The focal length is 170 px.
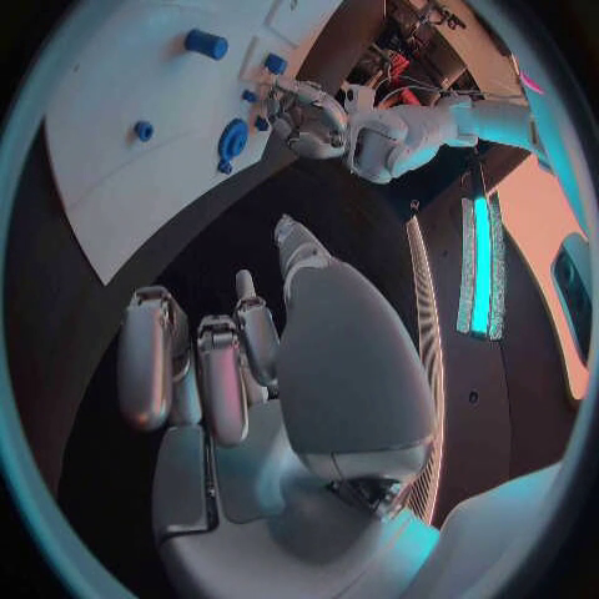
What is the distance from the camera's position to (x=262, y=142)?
32.2 centimetres

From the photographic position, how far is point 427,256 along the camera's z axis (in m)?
1.711

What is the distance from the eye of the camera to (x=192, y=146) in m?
0.160

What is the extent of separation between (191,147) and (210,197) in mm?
136

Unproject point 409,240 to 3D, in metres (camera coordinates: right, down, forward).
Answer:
(1.695, -0.699, 2.084)

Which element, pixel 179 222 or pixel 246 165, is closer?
pixel 179 222

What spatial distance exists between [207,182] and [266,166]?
0.272 m

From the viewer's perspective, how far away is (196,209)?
27.0cm

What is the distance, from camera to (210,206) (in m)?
0.312

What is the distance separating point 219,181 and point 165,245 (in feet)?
0.452

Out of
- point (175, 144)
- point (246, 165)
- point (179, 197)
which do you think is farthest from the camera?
point (246, 165)

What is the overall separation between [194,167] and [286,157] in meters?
0.473

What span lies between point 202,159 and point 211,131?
0.121ft

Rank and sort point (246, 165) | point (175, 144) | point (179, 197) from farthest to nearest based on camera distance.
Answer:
point (246, 165)
point (179, 197)
point (175, 144)

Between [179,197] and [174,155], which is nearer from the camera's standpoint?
[174,155]

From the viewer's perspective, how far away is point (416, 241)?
1.968 m

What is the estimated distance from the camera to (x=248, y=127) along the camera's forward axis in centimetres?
23.9

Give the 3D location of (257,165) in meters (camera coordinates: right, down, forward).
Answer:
(-0.100, -0.288, 0.391)

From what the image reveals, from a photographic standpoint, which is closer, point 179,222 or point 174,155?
point 174,155

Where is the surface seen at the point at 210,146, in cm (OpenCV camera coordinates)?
(-12.5, -18.0, 19.0)

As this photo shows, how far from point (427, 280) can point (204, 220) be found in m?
2.072

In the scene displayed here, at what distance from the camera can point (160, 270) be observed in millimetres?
260

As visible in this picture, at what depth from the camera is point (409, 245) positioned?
6.676 feet
